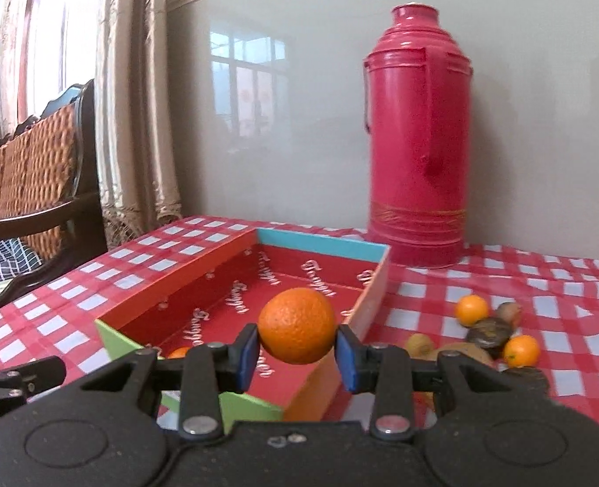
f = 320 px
### Is point (75, 250) nearer the camera than point (354, 268), or is it the reverse?
point (354, 268)

### Is point (323, 137) nearer the camera than point (385, 157), or is it the reverse?
point (385, 157)

### Is point (555, 250) nearer the camera than point (216, 34), or is it the reverse?
point (555, 250)

### camera to point (301, 279) distance pls
39.5 centimeters

### Kindly provide the distance between point (385, 157) and point (555, 250).
36.3 centimeters

### What's the as-the-crow-flies distance from point (216, 34) to point (323, 137)?
35.5 centimeters

